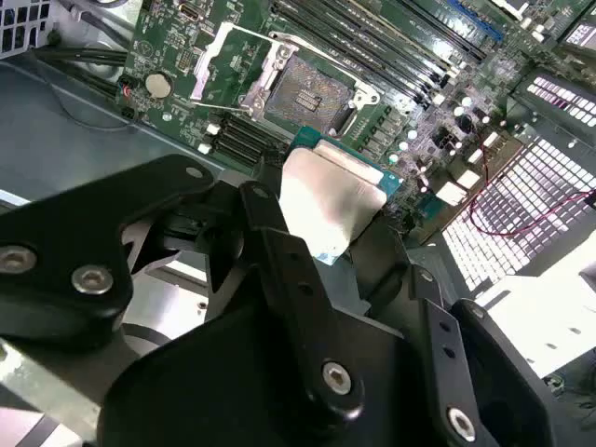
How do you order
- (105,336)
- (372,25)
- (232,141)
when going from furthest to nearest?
(232,141) > (372,25) > (105,336)

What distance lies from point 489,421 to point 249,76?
0.925 ft

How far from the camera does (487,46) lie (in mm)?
282

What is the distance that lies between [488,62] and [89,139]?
315 millimetres

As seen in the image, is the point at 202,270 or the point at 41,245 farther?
the point at 202,270

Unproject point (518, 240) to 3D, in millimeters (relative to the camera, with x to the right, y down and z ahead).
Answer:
(158, 14, 261)

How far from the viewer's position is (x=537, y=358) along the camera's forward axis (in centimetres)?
54.1

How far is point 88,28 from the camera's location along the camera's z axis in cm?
29.8

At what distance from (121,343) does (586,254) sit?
244 millimetres

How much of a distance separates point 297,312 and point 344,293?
23.6cm

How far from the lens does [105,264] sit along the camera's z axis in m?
0.064

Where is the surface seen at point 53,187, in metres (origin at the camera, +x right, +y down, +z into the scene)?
(-0.149, -0.021, 0.225)

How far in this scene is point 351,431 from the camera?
0.061 metres

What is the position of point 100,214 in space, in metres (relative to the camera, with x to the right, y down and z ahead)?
(-0.039, -0.001, 0.073)

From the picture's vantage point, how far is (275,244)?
0.281 feet

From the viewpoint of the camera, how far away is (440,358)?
0.079m

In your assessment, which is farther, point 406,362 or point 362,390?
point 406,362

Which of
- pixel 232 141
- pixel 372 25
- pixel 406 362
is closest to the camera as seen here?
pixel 406 362

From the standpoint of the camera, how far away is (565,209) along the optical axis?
0.237 metres

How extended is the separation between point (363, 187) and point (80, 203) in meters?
0.098

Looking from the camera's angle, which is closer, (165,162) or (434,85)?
(165,162)

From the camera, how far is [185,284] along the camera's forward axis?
227mm

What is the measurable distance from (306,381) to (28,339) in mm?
44
